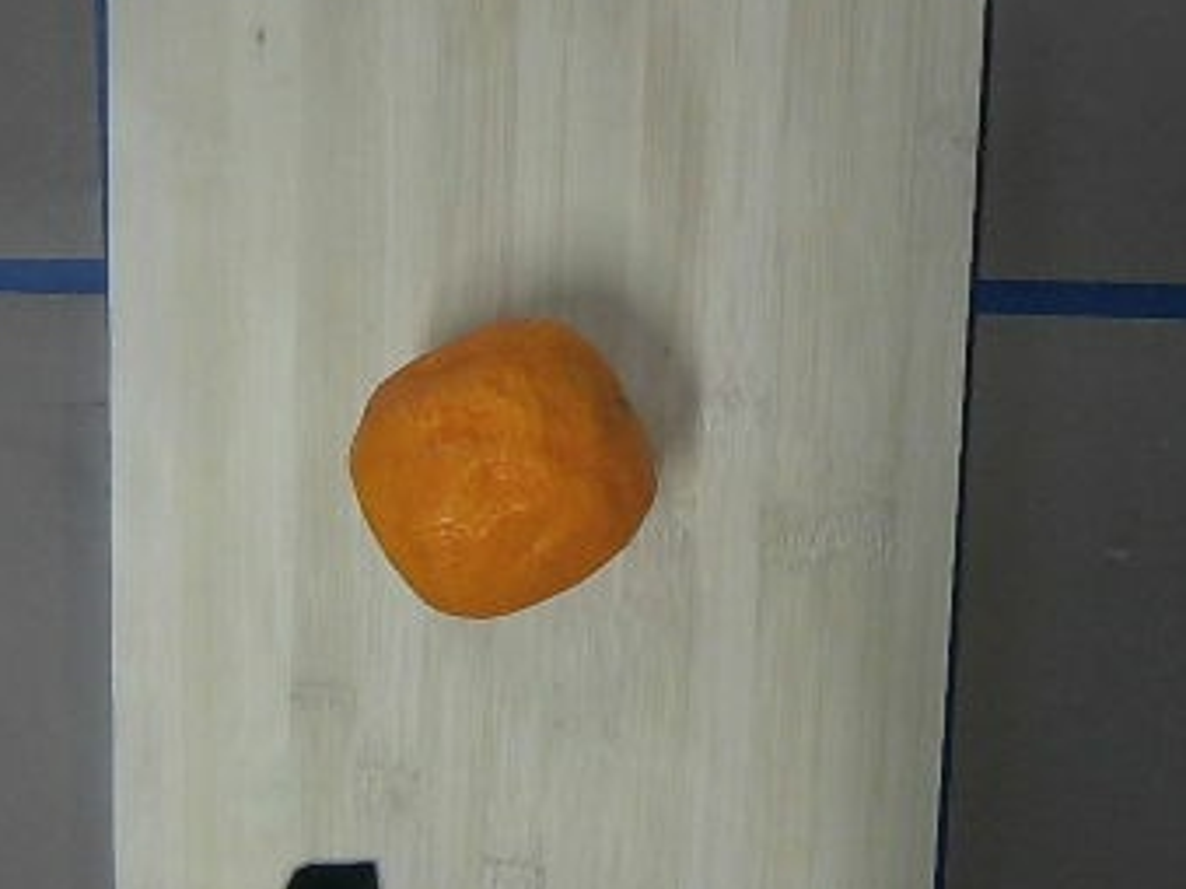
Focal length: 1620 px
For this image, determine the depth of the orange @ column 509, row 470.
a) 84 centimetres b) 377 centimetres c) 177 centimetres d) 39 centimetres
d
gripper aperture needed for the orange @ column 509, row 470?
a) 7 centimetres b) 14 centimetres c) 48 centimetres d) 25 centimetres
a
